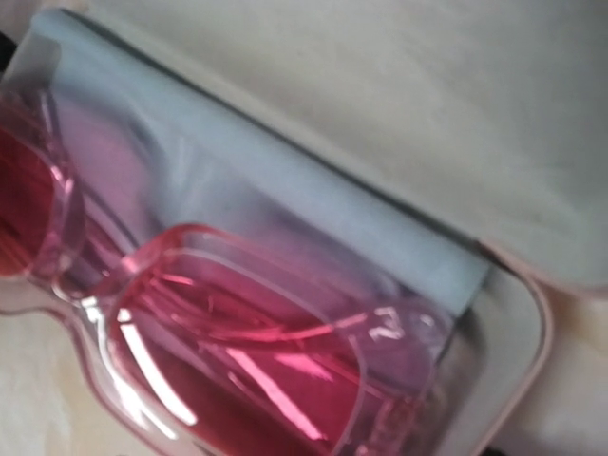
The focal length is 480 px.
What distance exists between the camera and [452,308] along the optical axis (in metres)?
0.079

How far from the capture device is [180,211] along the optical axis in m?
0.121

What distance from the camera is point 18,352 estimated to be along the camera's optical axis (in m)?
0.140

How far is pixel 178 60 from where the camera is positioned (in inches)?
4.18

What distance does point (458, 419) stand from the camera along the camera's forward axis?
0.094 meters

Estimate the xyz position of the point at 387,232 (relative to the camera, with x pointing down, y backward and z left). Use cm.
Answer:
(0.1, -8.4, -1.5)

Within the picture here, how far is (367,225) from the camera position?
0.281 feet

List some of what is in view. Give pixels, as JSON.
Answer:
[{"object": "glasses", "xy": [246, 351]}]

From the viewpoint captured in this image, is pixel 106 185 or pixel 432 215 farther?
pixel 106 185

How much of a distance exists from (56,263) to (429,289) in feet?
0.289

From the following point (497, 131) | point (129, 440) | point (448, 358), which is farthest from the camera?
point (129, 440)

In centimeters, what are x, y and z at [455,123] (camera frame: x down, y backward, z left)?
(-1.8, -7.9, -2.7)

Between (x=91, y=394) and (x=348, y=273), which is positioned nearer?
(x=348, y=273)

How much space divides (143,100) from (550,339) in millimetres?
103

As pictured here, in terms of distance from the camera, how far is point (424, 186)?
0.283 feet

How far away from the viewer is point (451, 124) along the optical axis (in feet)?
0.262

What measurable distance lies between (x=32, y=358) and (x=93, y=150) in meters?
0.068

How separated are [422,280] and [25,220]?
0.343 ft
